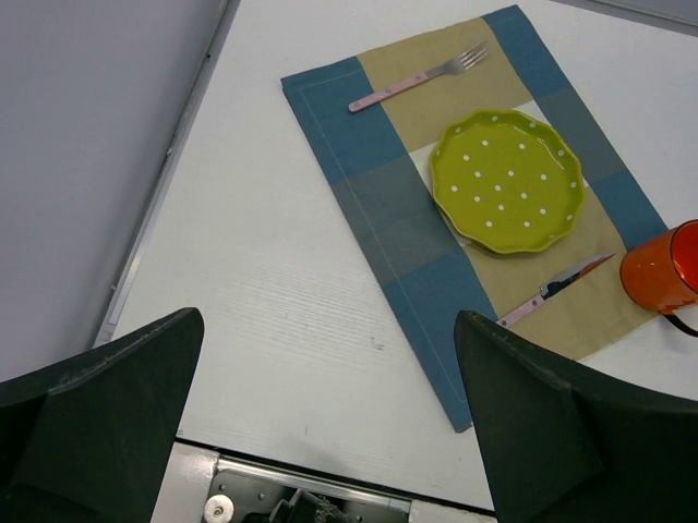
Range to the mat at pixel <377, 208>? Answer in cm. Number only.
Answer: 51.2
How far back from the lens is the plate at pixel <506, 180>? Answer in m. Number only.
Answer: 0.527
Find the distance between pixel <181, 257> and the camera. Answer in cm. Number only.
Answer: 48.8
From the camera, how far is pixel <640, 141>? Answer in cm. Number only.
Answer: 56.4
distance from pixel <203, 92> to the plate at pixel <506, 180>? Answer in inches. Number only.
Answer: 15.8
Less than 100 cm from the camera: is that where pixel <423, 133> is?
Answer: yes
